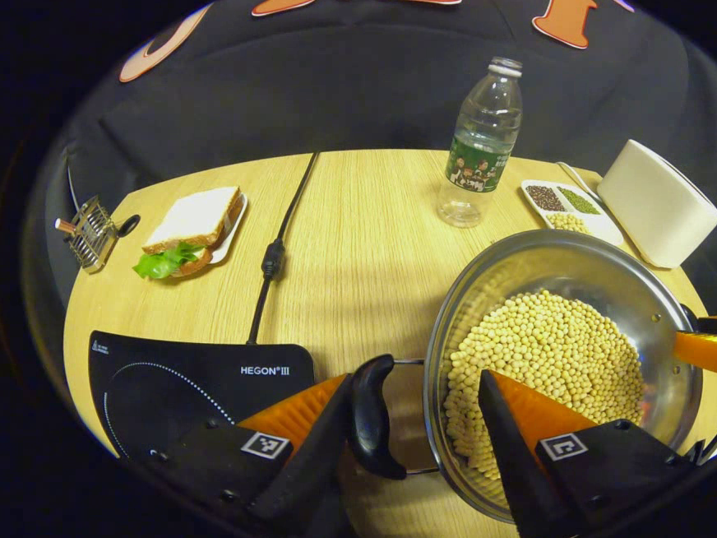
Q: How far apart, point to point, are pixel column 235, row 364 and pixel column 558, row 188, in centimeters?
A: 42.0
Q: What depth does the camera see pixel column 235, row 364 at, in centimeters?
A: 13.6
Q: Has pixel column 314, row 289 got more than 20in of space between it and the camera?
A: No
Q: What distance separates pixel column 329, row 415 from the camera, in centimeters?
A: 10.0
